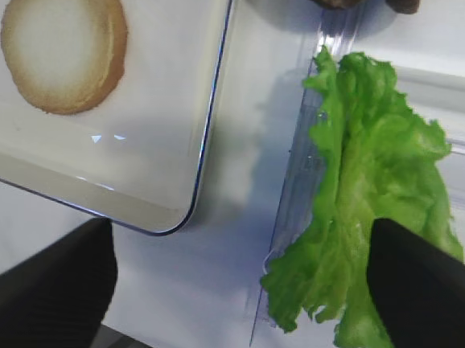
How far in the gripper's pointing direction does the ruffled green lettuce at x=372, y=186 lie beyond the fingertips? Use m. 0.023 metres.
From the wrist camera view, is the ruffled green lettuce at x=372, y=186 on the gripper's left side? No.
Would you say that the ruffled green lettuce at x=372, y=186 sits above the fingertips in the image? Yes.
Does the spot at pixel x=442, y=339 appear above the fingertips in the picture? No.
